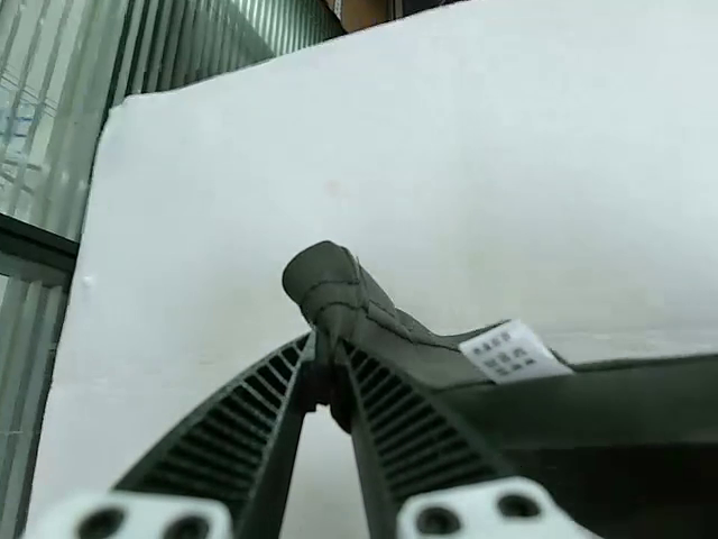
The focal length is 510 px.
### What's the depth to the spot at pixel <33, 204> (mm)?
Roughly 586 mm from the viewpoint.

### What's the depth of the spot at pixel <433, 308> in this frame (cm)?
Its depth is about 36.8 cm.

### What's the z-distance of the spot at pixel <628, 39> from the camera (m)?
0.374 m from the camera.

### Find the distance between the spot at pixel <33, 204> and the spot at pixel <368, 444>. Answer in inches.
Somewhere around 24.8 in.

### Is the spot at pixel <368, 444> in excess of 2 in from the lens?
Yes

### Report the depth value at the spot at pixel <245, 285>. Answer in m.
I'd say 0.442 m.

